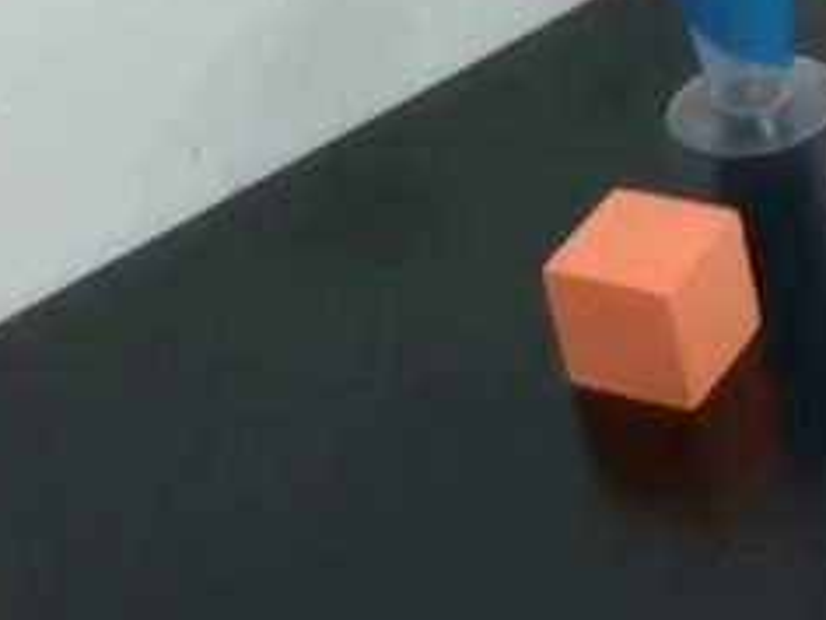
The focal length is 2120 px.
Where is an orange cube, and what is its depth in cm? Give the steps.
Location: (649, 288)
Edges: (546, 278), (756, 318)
Size in the image = √((756 - 546)² + (318 - 278)²) = 214 px
True size ≈ 5.4 cm
Depth = focal length · true size / size in the image = 2120 · 5.4 / 214 = 53.5 cm
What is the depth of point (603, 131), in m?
0.634
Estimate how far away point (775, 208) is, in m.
0.577
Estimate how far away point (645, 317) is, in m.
0.498
